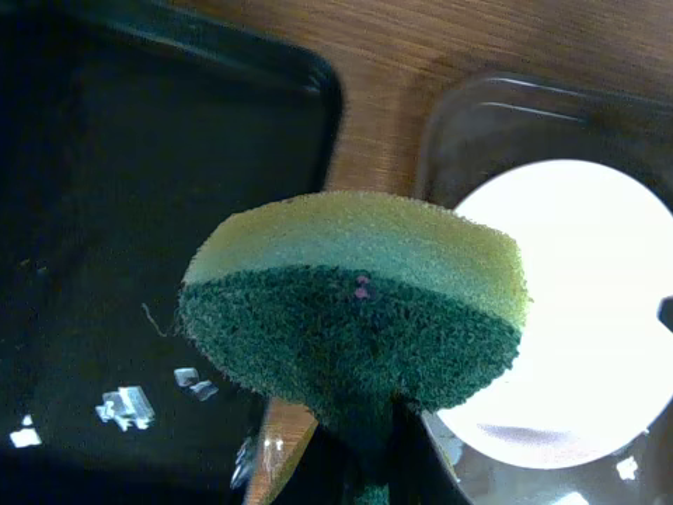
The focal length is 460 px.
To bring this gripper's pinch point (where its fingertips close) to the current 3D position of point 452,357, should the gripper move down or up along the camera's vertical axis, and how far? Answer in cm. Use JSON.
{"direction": "up", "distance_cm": 1.7}

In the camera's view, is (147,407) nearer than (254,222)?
No

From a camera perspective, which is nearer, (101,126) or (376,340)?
(376,340)

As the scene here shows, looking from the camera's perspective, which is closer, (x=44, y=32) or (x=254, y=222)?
(x=254, y=222)

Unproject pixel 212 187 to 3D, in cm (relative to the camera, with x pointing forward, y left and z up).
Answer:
(26.5, 6.9, 3.7)

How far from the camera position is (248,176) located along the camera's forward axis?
26.6 cm

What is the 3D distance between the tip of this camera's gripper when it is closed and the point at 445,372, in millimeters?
28

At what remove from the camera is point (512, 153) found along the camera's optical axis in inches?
10.81

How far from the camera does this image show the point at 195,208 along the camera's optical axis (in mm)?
265

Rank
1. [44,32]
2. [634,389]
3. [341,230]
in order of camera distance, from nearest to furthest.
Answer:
[341,230] → [44,32] → [634,389]

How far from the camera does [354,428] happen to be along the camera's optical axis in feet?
0.251

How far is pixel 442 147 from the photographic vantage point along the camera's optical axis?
0.889ft

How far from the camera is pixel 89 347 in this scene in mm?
266

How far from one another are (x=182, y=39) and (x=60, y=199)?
0.109 m

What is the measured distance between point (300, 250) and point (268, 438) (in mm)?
244

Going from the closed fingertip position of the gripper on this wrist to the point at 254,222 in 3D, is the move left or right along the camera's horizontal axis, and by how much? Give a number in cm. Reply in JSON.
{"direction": "left", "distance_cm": 2.0}

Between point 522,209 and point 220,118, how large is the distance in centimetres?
18.6

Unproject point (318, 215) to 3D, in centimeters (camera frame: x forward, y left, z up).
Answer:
(6.8, 0.2, 0.6)

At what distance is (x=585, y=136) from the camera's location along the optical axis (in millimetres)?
277

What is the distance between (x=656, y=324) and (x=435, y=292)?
0.299 metres

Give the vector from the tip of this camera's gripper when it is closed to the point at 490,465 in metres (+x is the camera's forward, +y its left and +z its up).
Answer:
(0.193, -0.093, -0.105)

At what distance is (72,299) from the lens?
264 mm

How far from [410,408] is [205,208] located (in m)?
0.212

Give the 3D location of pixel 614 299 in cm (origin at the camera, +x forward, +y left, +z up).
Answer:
(28.4, -18.4, -3.1)

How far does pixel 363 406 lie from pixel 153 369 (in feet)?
0.742

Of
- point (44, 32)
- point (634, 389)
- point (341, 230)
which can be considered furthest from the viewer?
point (634, 389)

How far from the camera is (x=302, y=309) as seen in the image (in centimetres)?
6.8
